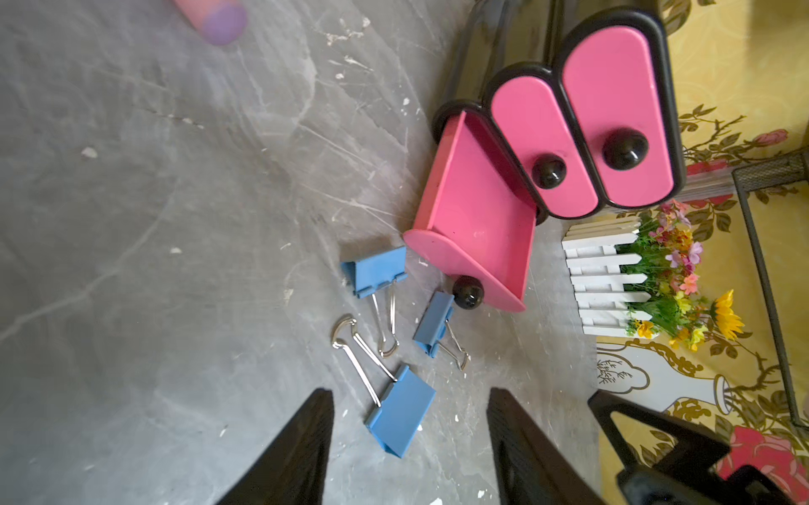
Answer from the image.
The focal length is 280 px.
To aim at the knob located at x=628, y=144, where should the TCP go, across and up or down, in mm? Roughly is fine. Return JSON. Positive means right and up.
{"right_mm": 173, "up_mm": 55}
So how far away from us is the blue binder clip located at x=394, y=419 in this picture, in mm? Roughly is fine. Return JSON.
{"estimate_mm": 207}
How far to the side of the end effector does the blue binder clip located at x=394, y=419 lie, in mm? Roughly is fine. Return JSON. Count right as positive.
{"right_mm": -8}
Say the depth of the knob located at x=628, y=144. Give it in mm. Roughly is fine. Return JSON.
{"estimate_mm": 219}
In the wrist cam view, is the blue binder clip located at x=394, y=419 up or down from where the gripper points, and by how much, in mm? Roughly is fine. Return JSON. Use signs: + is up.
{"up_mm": -113}
